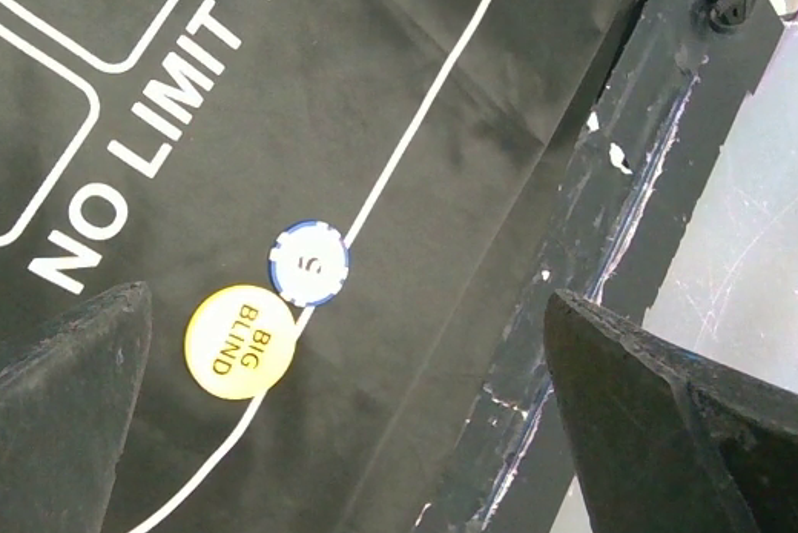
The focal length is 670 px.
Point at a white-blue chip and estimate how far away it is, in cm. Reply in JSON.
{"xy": [310, 252], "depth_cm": 30.9}
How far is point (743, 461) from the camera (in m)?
0.074
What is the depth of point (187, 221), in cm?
27.9
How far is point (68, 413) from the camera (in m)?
0.108
